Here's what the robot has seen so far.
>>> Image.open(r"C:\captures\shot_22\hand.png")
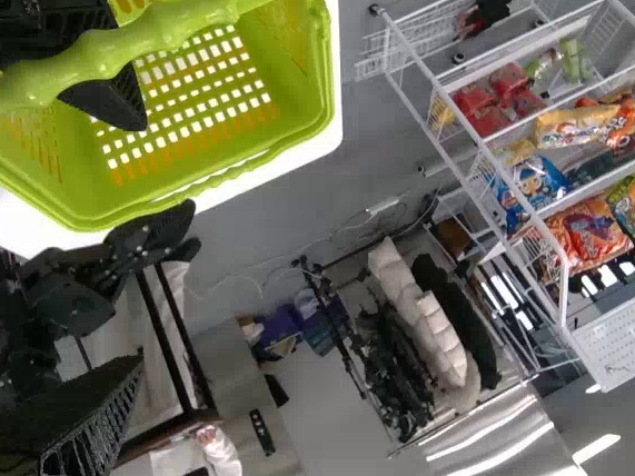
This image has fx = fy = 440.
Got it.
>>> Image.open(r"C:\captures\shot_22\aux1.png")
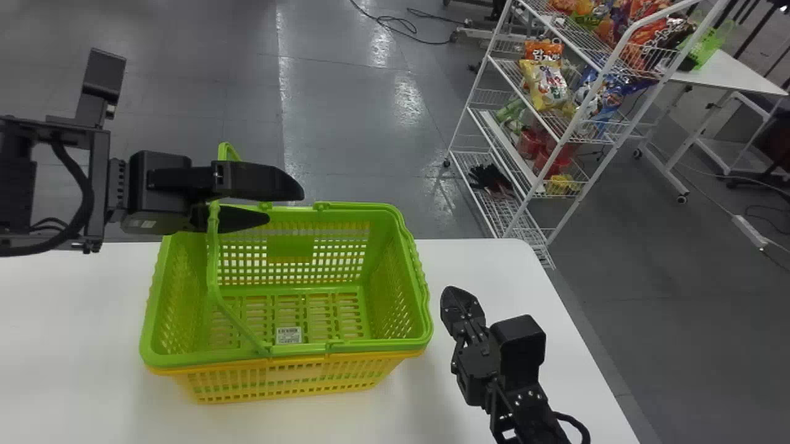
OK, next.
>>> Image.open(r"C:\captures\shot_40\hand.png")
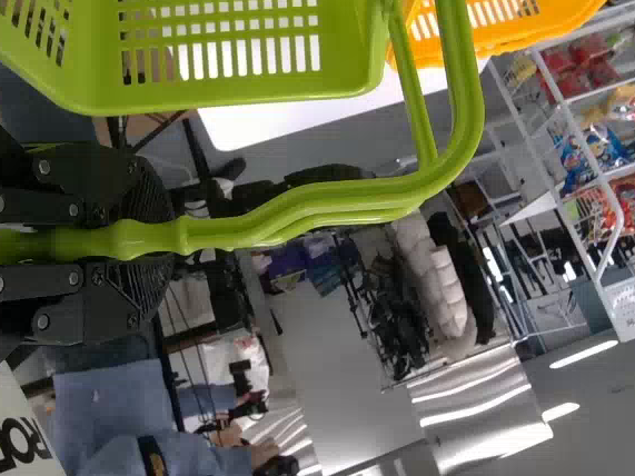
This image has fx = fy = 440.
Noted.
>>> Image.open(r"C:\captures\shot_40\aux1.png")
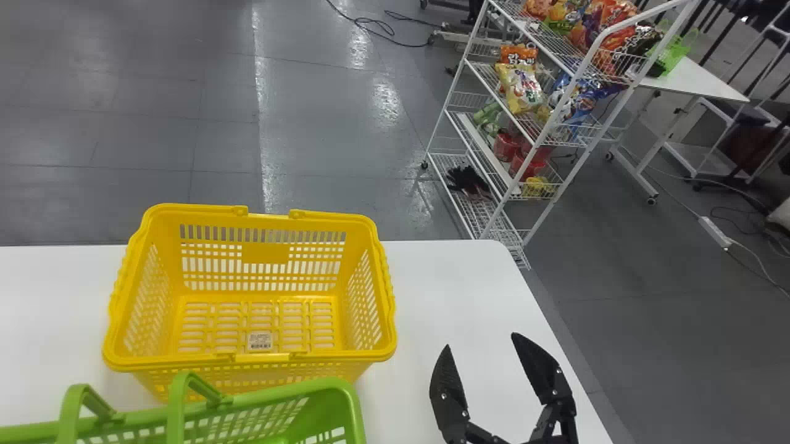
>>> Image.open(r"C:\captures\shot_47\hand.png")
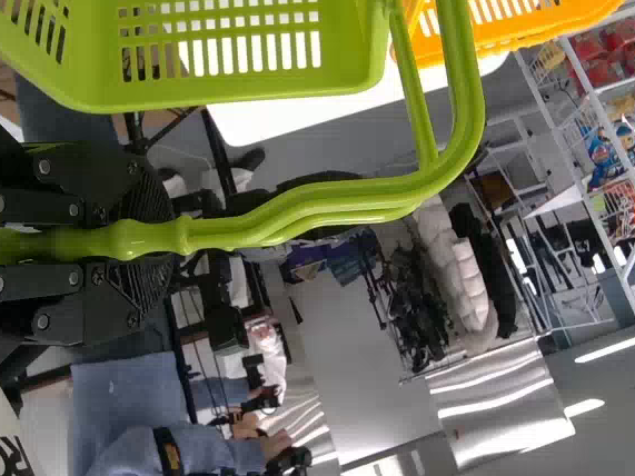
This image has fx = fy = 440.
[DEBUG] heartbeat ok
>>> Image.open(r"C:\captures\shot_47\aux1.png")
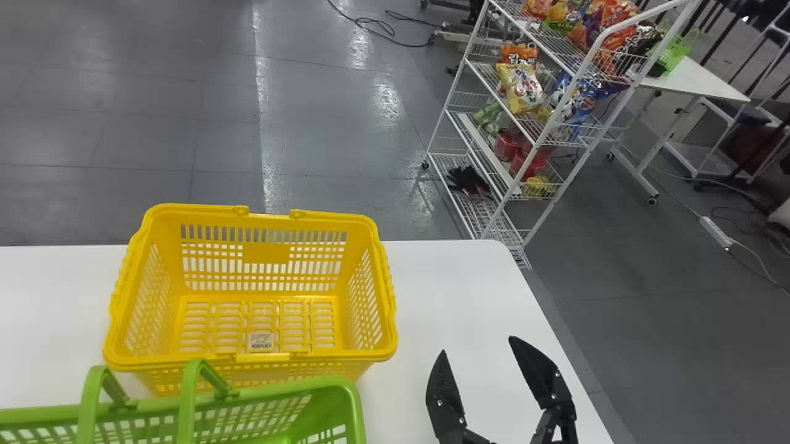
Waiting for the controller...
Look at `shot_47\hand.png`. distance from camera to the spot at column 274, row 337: 204 cm
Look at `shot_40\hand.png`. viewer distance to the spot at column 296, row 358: 486 cm
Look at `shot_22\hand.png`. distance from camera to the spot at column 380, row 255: 327 cm
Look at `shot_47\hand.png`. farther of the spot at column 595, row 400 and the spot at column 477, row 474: the spot at column 595, row 400
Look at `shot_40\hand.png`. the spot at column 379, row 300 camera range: 325 cm
